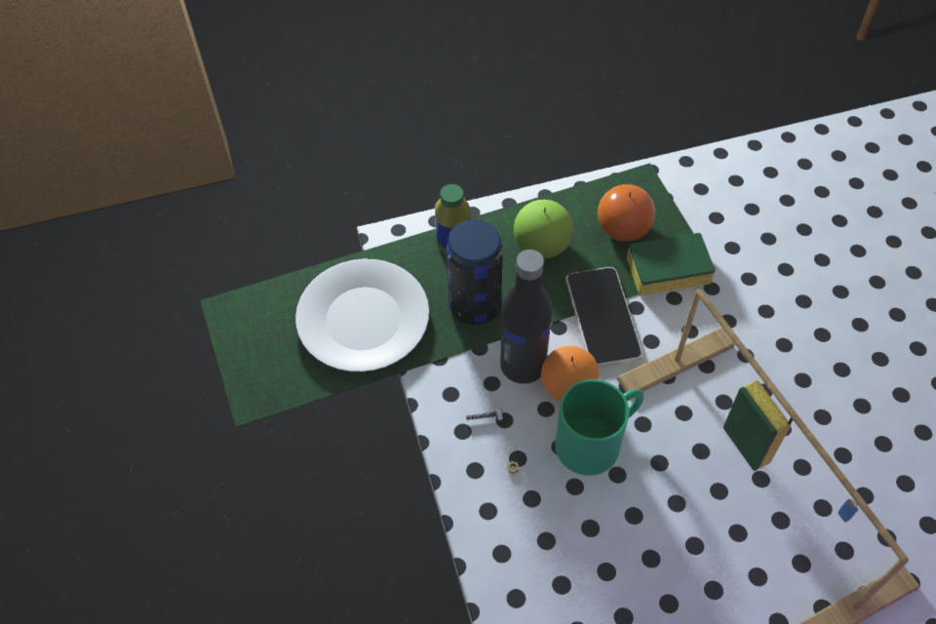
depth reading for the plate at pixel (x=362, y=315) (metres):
1.38
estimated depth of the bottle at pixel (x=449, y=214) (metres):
1.36
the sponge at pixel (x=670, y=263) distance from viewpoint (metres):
1.38
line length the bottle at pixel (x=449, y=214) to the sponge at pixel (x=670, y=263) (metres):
0.30
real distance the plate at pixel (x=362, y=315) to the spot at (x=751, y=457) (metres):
0.53
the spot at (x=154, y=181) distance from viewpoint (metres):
2.50
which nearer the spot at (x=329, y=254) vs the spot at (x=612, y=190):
spot at (x=612, y=190)
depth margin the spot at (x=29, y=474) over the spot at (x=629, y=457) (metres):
0.89
